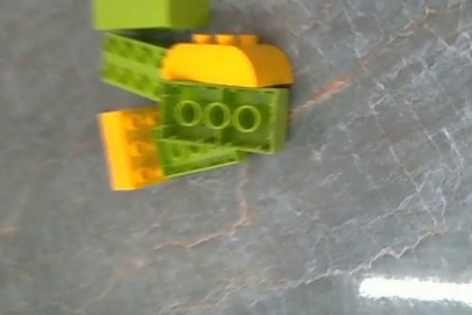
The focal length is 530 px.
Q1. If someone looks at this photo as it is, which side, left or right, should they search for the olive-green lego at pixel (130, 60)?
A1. Left

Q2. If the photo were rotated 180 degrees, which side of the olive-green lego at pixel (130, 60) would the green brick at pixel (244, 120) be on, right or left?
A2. Left

